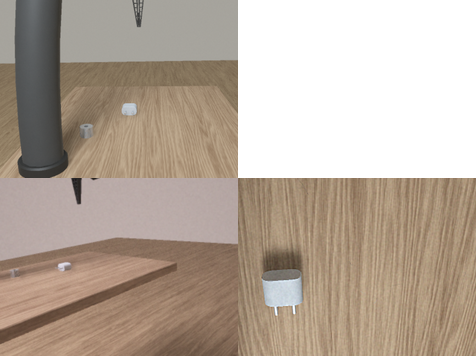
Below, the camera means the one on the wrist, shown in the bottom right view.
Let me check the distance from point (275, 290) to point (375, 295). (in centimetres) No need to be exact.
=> ~11 centimetres
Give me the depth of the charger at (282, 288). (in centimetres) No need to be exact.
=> ~32 centimetres
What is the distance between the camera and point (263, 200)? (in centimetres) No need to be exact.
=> ~30 centimetres
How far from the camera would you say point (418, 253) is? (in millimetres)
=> ~356 millimetres
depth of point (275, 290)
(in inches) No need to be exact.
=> ~12 inches
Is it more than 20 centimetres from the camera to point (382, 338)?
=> Yes
